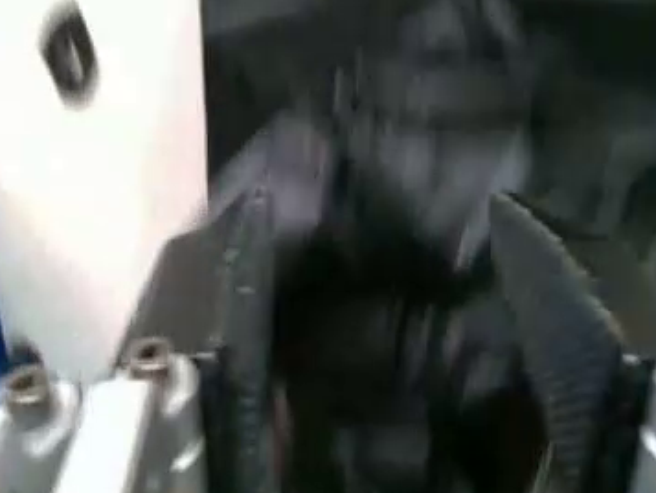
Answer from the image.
Length of the straight line joining the spot at pixel (111, 293) and the spot at pixel (168, 217) in millimeters? Answer in a sentence.

The Euclidean distance from the spot at pixel (111, 293) to the spot at pixel (168, 217) measures 113 mm.

distance camera the spot at pixel (111, 293)
(in millimeters) Answer in a sentence.

The spot at pixel (111, 293) is at a depth of 615 mm.

What distance is the spot at pixel (65, 59) from the camera at in millimeters? Answer in a sentence.

The spot at pixel (65, 59) has a depth from the camera of 554 mm.

How far from the camera would you say the spot at pixel (26, 170) is in millimeters? Answer in a sentence.

The spot at pixel (26, 170) lies at roughly 619 mm from the camera.

